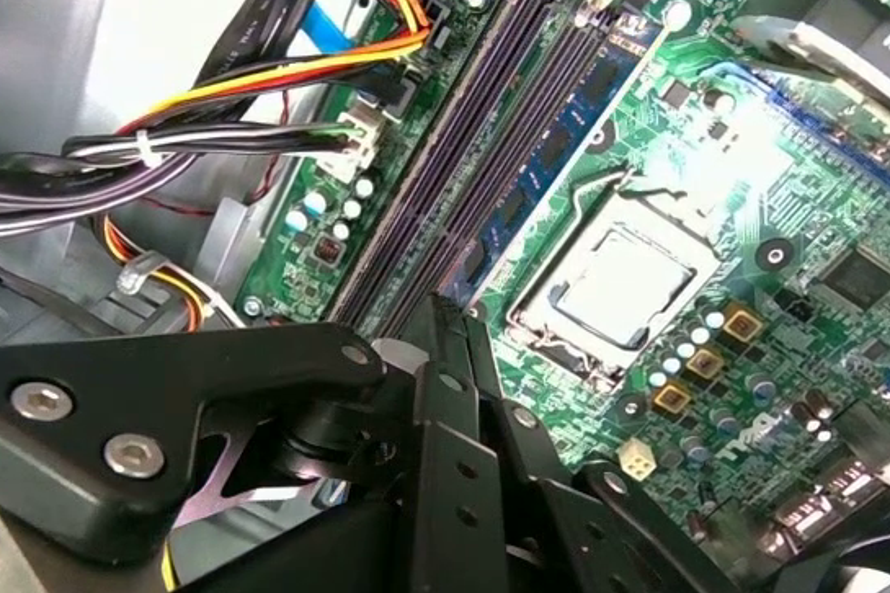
Operator: Across, is the processor socket at (619,280) bigger than 100 millimeters? Answer yes or no.
Robot: No
Operator: How far is the processor socket at (619,280) to the green printed circuit motherboard at (685,252)?
Robot: 23 millimeters
